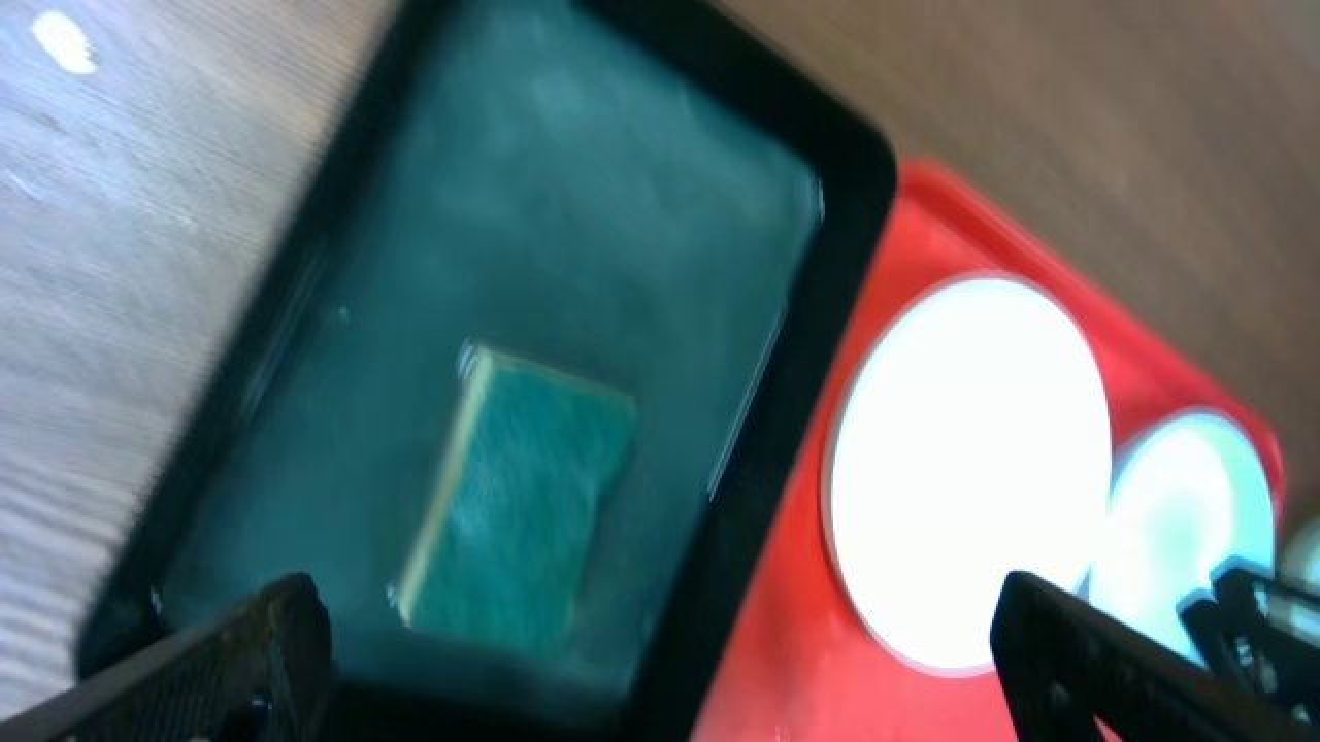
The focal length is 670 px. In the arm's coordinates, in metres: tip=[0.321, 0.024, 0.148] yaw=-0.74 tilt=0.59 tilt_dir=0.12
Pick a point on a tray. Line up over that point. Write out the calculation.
Tray: pixel (483, 233)
Where the gripper would land: (496, 467)
Offset right in the picture ≈ -0.001 m
Offset up in the picture ≈ 0.079 m
Picture right, in the arm's axes = (cos(yaw), sin(yaw)) = (cos(-0.74), sin(-0.74)) = (0.738, -0.674)
Picture up, in the arm's axes = (-sin(yaw), cos(yaw)) = (0.674, 0.738)
Move = offset right × picture right + offset up × picture up = -0.001 × (0.738, -0.674) + 0.079 × (0.674, 0.738) = (0.053, 0.059) m
Target = tip + move = (0.321, 0.024) + (0.053, 0.059) = (0.374, 0.083) m
Distance to move = √(0.053² + 0.059²) = 0.079 m
Lined up before the move (within 0.02 m)? 0.079 ≥ 0.02, so no
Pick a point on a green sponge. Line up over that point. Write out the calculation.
Green sponge: pixel (543, 423)
Where the gripper would land: (496, 467)
Offset right in the picture ≈ 0.015 m
Offset up in the picture ≈ 0.013 m
Picture right, in the arm's axes = (cos(yaw), sin(yaw)) = (cos(-0.74), sin(-0.74)) = (0.738, -0.674)
Picture up, in the arm's axes = (-sin(yaw), cos(yaw)) = (0.674, 0.738)
Move = offset right × picture right + offset up × picture up = 0.015 × (0.738, -0.674) + 0.013 × (0.674, 0.738) = (0.020, -0.001) m
Target = tip + move = (0.321, 0.024) + (0.020, -0.001) = (0.341, 0.023) m
Distance to move = √(0.020² + (-0.001)²) = 0.02002 m
Lined up before the move (within 0.02 m)? 0.02002 ≥ 0.02, so no
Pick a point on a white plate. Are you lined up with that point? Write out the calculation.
White plate: pixel (964, 477)
Where the gripper would land: (496, 467)
Offset right in the picture ≈ 0.235 m
Offset up in the picture ≈ -0.023 m
Picture right, in the arm's axes = (cos(yaw), sin(yaw)) = (cos(-0.74), sin(-0.74)) = (0.738, -0.674)
Picture up, in the arm's axes = (-sin(yaw), cos(yaw)) = (0.674, 0.738)
Move = offset right × picture right + offset up × picture up = 0.235 × (0.738, -0.674) + (-0.023) × (0.674, 0.738) = (0.158, -0.175) m
Target = tip + move = (0.321, 0.024) + (0.158, -0.175) = (0.479, -0.151) m
Distance to move = √(0.158² + (-0.175)²) = 0.236 m
Lined up (within 0.02 m)? 0.236 ≥ 0.02, so no
